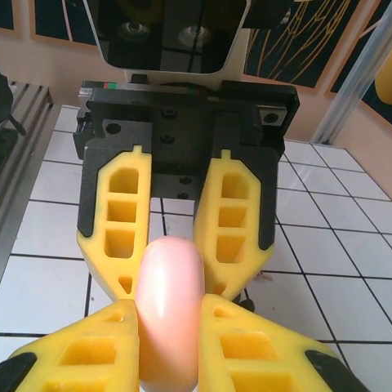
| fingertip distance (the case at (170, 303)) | 0.013 meters. |
